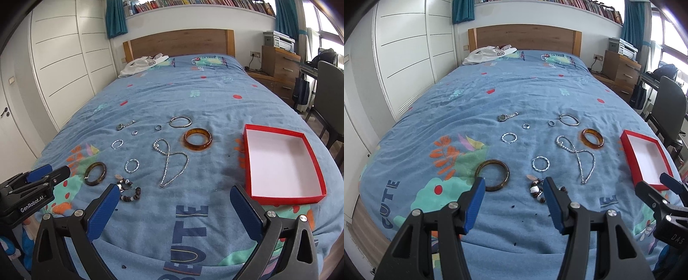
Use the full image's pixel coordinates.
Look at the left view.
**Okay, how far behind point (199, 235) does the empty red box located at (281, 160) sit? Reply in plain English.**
With point (199, 235) set to zero depth, the empty red box located at (281, 160) sits at 6.6 centimeters.

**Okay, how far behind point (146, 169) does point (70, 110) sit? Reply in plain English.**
With point (146, 169) set to zero depth, point (70, 110) sits at 70.6 centimeters.

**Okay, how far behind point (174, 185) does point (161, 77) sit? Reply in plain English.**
With point (174, 185) set to zero depth, point (161, 77) sits at 66.6 centimeters.

